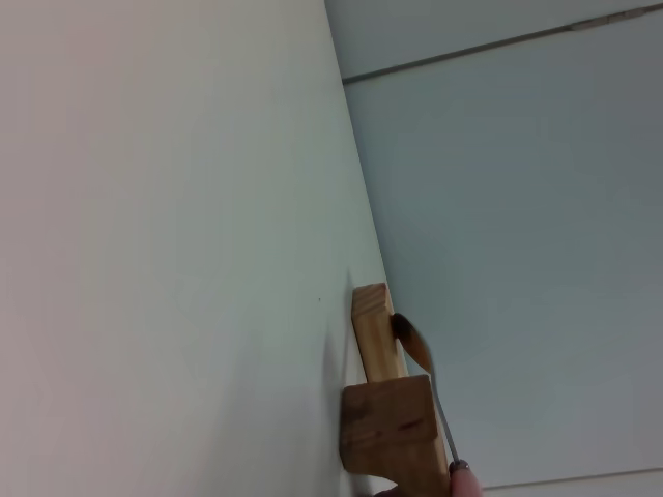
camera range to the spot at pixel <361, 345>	28.7 cm
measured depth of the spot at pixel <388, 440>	19.2 cm
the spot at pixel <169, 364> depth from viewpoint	9.5 cm
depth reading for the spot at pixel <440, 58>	52.7 cm
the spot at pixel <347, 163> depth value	43.4 cm
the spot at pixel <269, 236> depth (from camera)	17.0 cm
